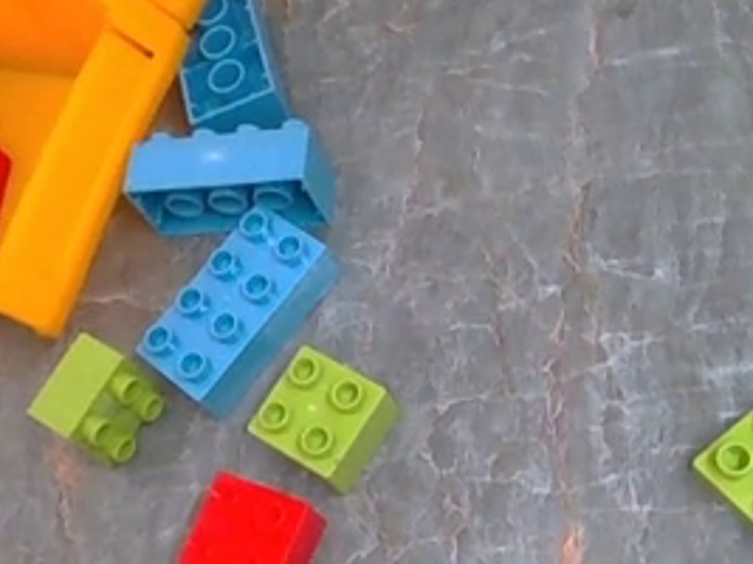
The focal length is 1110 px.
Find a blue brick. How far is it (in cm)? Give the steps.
Pixel: (246, 303)
Edge pixels: (178, 386), (305, 235)
Size in the image = √((305 − 178)² + (386 − 235)²) = 197 px
Physical size ≈ 6.2 cm
Depth = focal length × physical size ÷ size in the image = 1110 × 6.2 ÷ 197 = 34.9 cm
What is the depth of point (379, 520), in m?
0.332
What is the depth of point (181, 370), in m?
0.347
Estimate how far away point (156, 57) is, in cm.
38.3
